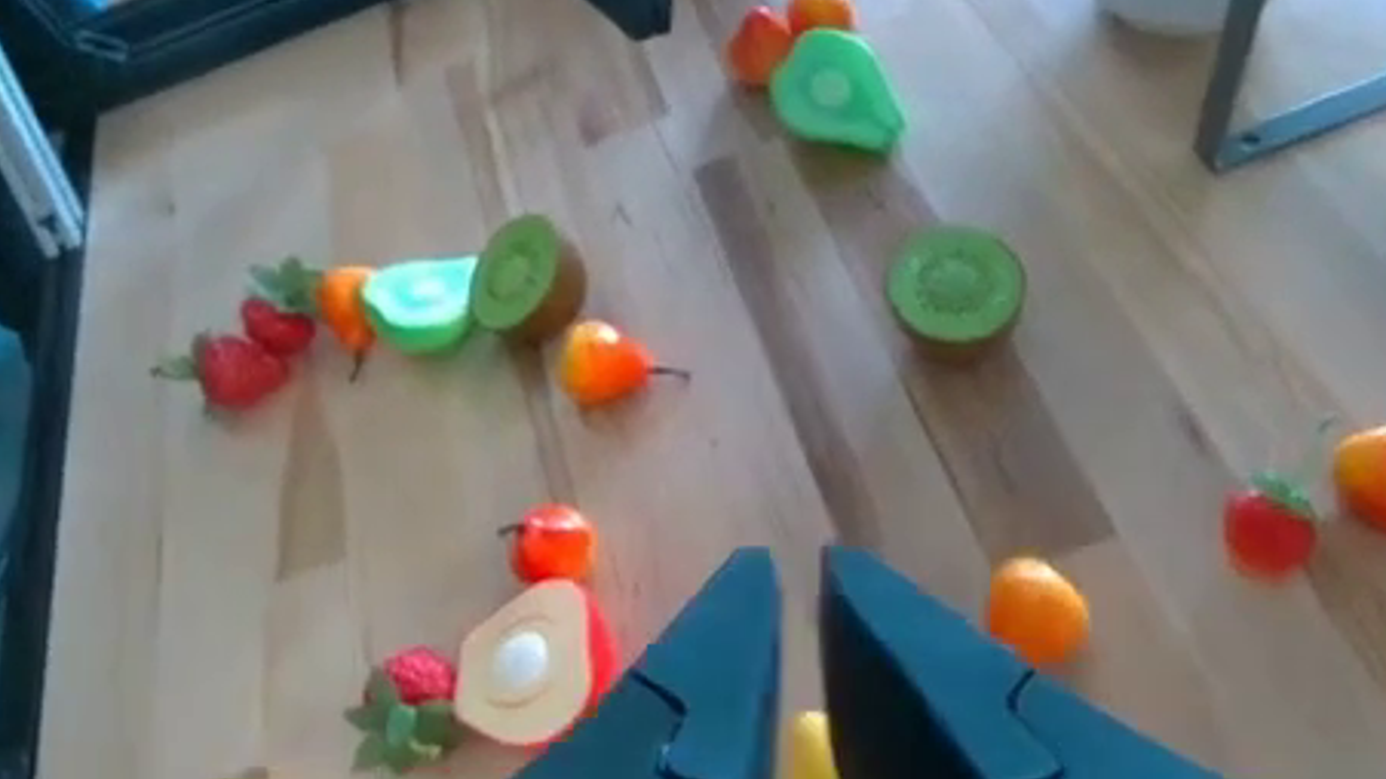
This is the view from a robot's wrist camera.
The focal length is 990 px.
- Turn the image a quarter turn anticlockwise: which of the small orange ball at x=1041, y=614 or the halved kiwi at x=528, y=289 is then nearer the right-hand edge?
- the small orange ball
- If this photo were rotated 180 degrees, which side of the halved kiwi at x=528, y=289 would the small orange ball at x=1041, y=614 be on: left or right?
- left
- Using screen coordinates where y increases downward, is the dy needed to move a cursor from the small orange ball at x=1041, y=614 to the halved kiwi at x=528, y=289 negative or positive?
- negative
